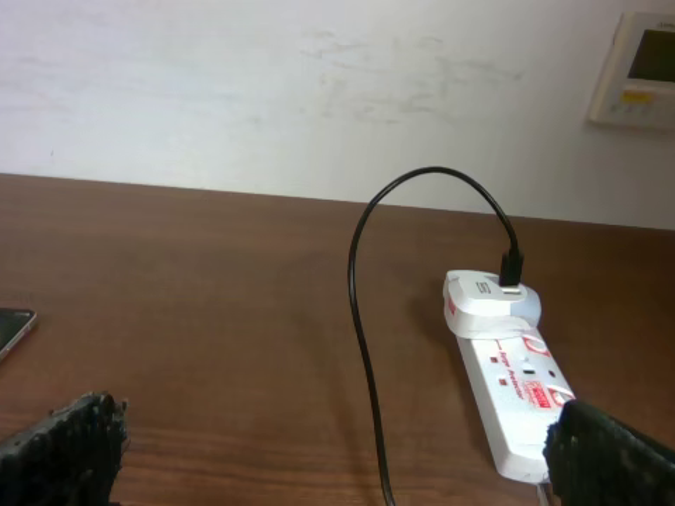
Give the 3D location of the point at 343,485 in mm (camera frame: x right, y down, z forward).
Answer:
(4, 136, 266)

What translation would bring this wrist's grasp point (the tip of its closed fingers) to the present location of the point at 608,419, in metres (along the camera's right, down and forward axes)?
(0.048, -0.005, -0.014)

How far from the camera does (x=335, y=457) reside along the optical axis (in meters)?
0.282

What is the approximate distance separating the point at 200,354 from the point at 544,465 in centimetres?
24.6

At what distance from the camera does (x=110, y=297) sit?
1.318 feet

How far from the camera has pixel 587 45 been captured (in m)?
0.538

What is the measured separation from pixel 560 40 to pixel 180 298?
0.515m

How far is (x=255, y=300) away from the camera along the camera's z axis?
0.416 metres

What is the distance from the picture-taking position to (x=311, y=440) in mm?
291

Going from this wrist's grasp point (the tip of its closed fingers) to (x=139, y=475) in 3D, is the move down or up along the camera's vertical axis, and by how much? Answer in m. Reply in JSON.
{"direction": "down", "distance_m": 0.093}

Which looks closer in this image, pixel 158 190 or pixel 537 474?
pixel 537 474

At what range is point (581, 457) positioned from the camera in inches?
3.33

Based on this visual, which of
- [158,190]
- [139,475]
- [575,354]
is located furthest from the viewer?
[158,190]

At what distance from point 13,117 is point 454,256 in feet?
1.881

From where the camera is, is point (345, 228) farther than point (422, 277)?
Yes

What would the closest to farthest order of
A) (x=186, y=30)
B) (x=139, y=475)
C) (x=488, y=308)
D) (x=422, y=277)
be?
1. (x=139, y=475)
2. (x=488, y=308)
3. (x=422, y=277)
4. (x=186, y=30)

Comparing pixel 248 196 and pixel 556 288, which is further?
pixel 248 196

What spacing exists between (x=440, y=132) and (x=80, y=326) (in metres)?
0.460

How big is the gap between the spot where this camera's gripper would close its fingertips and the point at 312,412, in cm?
22.9

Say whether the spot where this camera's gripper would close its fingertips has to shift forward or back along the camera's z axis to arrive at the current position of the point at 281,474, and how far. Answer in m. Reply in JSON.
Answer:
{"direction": "forward", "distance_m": 0.174}

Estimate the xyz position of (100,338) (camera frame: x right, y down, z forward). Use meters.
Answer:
(-0.184, 0.066, 0.354)

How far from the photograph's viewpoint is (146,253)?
46.8 centimetres

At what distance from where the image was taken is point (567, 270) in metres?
0.524

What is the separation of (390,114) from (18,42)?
44.6cm

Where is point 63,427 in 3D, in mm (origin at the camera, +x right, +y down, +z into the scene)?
(-46, 30, 77)

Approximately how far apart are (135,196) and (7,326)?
27.3 cm

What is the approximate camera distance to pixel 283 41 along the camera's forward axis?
533mm
